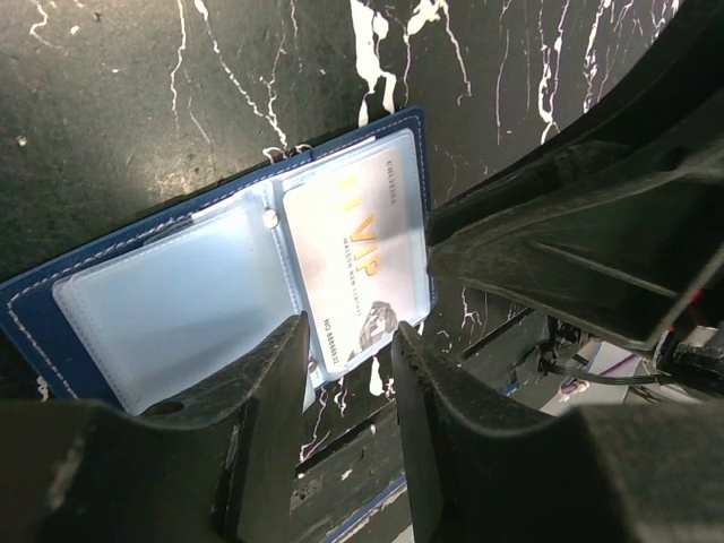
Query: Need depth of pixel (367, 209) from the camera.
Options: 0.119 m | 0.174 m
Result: 0.174 m
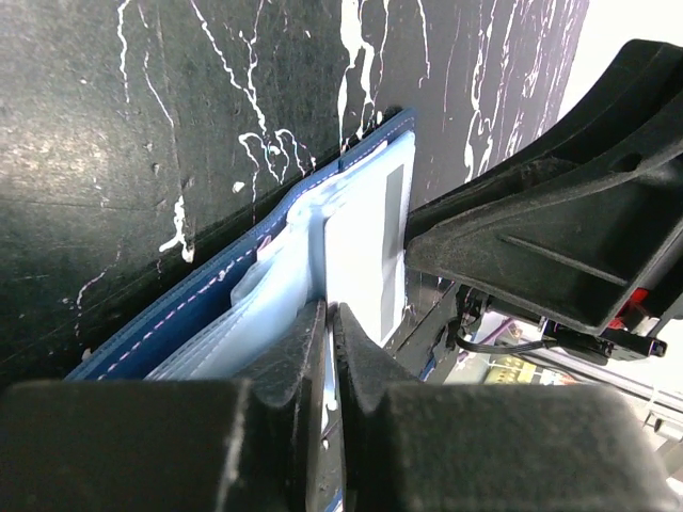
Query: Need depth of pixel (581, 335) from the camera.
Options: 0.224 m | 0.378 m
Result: 0.378 m
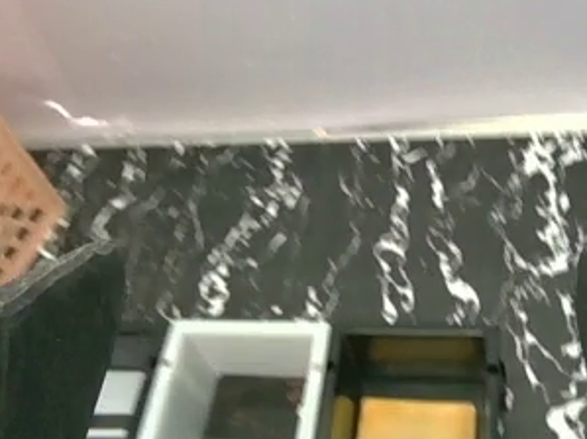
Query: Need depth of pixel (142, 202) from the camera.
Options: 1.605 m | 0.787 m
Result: 0.787 m
